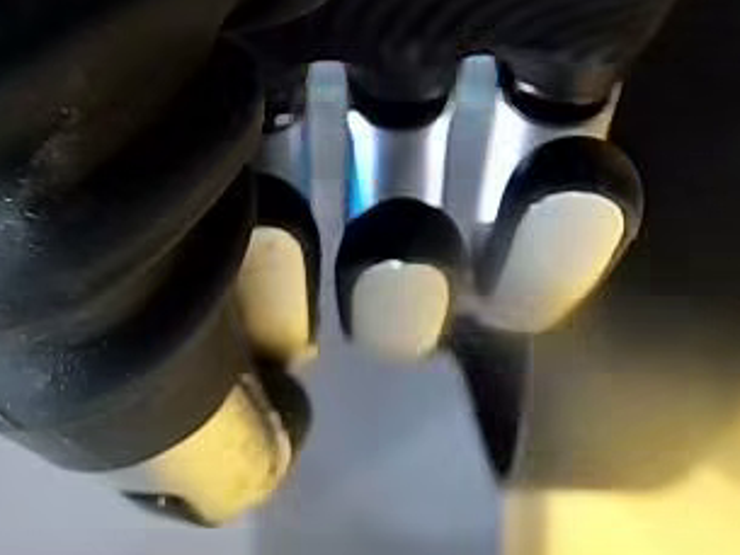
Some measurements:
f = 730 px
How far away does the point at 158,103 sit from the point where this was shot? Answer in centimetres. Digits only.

5.9

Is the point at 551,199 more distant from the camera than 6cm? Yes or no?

Yes.

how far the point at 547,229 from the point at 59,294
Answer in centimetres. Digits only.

7.2

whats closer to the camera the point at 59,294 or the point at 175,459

point at 59,294

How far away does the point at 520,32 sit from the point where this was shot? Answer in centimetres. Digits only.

8.6

